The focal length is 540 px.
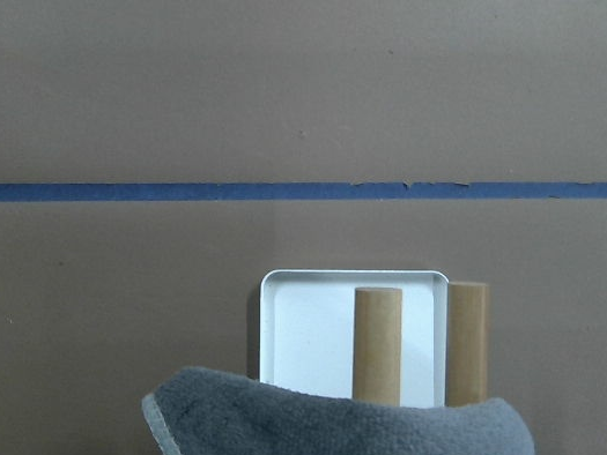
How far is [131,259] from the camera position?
295mm

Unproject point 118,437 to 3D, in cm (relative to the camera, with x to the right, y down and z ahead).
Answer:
(-10.0, 11.4, 28.8)

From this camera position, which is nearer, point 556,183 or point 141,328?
point 141,328

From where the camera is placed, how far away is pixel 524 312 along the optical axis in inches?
12.36

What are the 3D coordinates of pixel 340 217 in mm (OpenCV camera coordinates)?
(21, -6, 308)

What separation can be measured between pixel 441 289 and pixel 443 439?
162 mm

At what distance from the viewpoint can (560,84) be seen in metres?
0.325

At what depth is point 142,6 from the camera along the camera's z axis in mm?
306

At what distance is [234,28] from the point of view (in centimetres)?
31.0

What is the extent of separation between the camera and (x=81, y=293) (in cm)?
29.2

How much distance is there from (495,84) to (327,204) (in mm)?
124

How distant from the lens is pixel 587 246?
12.60 inches

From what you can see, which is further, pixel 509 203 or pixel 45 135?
pixel 509 203

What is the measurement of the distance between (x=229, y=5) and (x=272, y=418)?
9.45 inches

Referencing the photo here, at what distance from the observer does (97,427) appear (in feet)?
0.943

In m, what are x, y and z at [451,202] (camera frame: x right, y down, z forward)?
(0.086, -0.014, 0.314)

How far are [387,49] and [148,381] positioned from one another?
233 millimetres

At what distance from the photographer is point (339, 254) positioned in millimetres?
306

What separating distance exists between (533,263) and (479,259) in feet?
0.109

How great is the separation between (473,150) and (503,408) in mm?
180
